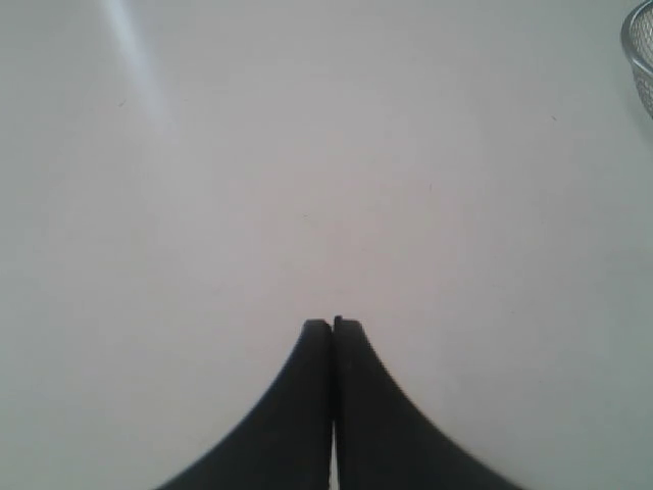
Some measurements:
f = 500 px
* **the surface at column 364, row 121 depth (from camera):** 39.1 centimeters
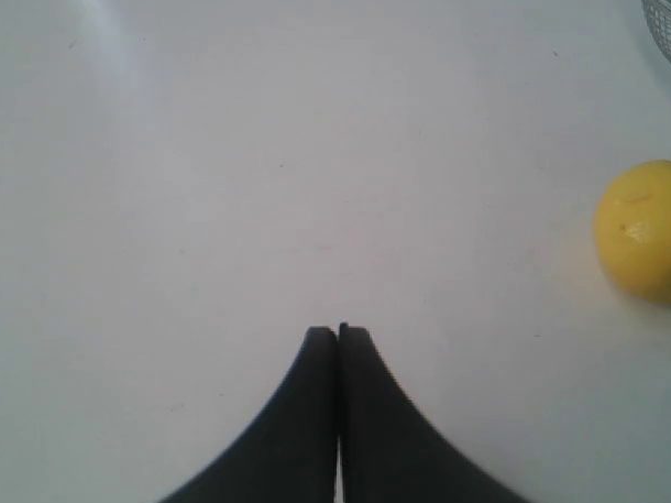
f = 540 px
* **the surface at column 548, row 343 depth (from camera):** 22.9 centimeters
